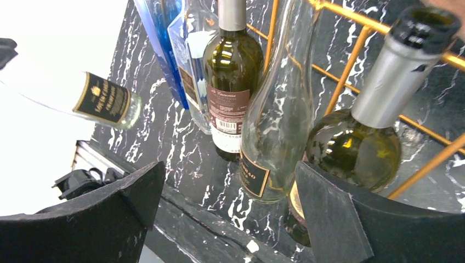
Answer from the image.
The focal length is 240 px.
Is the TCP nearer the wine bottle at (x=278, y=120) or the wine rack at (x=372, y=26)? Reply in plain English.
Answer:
Looks like the wine bottle.
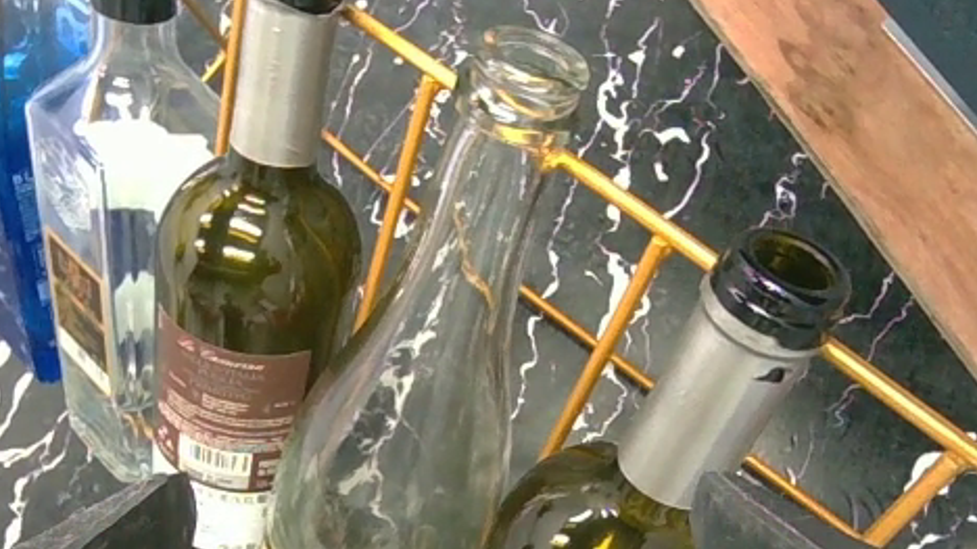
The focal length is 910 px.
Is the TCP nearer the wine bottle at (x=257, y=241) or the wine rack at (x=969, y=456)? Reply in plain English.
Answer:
Looks like the wine rack.
